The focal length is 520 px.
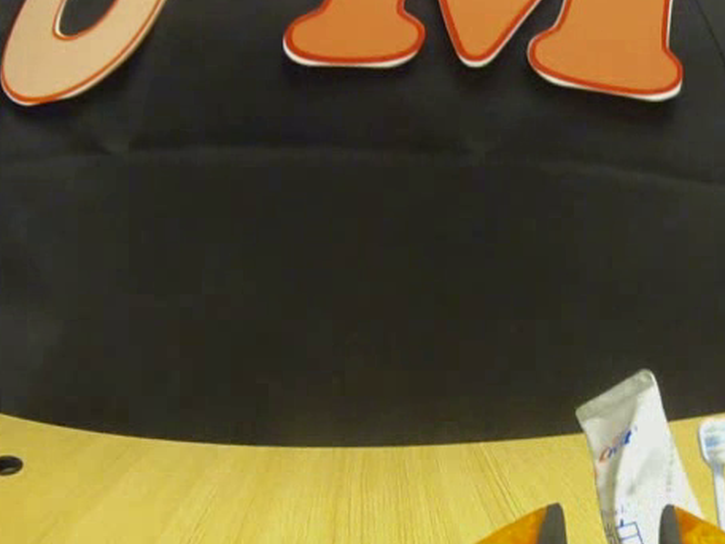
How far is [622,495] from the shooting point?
13.6cm

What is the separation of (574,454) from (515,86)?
405 mm

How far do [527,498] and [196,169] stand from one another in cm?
42.7

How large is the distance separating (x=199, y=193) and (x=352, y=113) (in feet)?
0.513

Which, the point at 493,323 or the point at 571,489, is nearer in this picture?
the point at 571,489

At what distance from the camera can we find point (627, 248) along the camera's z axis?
1.462 ft

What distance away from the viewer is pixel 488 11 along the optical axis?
39.3cm

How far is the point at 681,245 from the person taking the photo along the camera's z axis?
0.442 metres

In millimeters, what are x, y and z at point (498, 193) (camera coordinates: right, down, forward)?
(118, -80, 437)

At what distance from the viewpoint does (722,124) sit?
0.407 metres

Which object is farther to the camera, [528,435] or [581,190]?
[528,435]

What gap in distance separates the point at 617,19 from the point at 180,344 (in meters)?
0.540

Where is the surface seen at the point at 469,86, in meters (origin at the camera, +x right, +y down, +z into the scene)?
(0.080, -0.183, 0.414)

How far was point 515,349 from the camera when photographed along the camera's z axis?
1.553 ft

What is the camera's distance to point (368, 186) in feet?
1.444

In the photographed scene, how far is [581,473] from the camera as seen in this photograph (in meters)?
0.404

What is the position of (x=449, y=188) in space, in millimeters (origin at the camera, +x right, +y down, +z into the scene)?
(73, -82, 438)

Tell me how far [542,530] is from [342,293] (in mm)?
361

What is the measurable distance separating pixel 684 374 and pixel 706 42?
1.411 feet

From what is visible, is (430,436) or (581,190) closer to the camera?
(581,190)

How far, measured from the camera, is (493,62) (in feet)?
1.338
